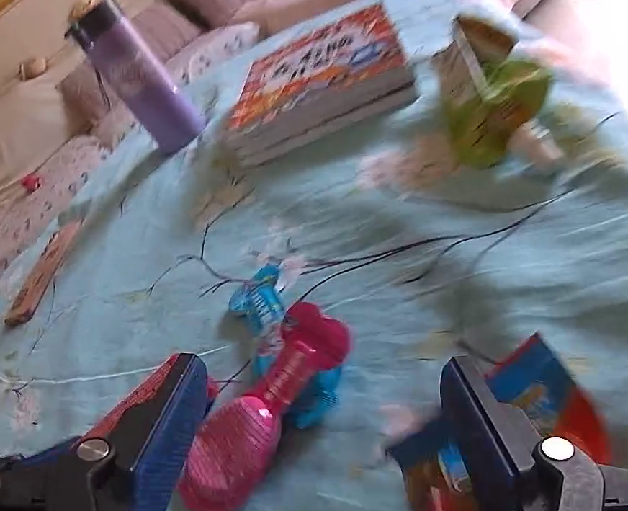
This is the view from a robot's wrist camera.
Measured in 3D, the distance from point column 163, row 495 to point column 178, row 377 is 1.2 inches.
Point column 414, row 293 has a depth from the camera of 7.6 inches.
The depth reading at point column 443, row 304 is 7.1 inches.
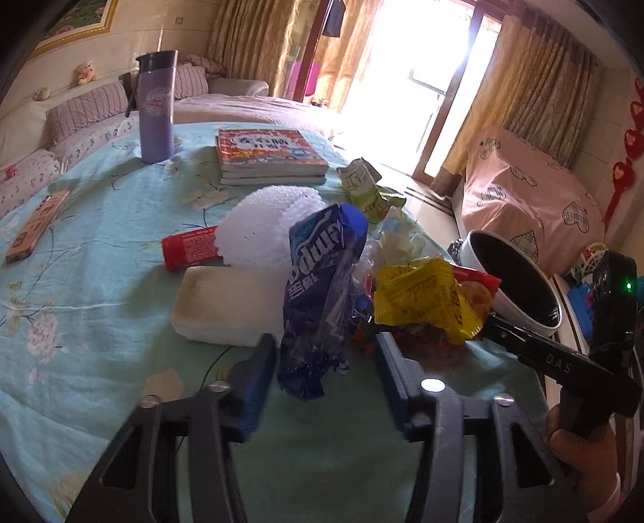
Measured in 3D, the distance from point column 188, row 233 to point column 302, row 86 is 95.5 inches.
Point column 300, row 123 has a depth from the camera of 47.2 inches.
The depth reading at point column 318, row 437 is 4.8 inches.
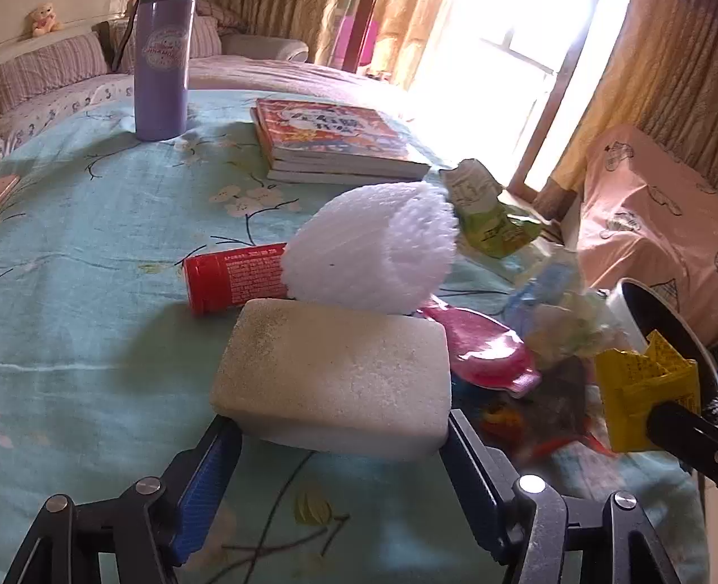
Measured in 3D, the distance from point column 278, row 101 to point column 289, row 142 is 5.6 inches.
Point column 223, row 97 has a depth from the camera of 17.5 inches.
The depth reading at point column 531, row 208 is 75.1 inches.
